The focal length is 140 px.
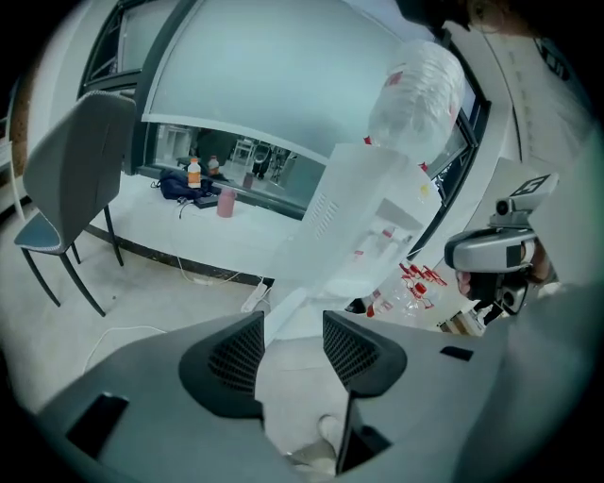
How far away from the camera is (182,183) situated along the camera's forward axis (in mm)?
547

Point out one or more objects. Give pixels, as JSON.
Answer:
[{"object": "low white window ledge", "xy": [141, 218]}]

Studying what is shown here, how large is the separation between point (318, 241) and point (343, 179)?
18.3cm

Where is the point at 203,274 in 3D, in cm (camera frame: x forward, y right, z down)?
(68.9, -53.2, 17.7)

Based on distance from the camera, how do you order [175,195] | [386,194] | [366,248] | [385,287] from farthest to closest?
[385,287] → [175,195] → [366,248] → [386,194]

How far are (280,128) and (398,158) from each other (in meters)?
0.641

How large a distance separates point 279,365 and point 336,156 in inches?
33.25

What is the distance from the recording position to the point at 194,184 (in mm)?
591

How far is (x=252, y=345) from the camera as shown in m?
0.094

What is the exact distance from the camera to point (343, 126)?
623 mm

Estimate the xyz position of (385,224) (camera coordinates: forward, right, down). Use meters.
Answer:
(0.304, 0.202, -0.045)

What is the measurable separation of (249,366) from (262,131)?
85.0 cm

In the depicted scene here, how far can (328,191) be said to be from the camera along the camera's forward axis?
0.399 meters

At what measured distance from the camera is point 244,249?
64.3 cm

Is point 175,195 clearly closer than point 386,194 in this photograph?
No

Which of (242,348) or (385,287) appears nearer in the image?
(242,348)

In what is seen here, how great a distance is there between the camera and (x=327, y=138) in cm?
65.5

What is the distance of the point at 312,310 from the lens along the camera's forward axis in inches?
28.14
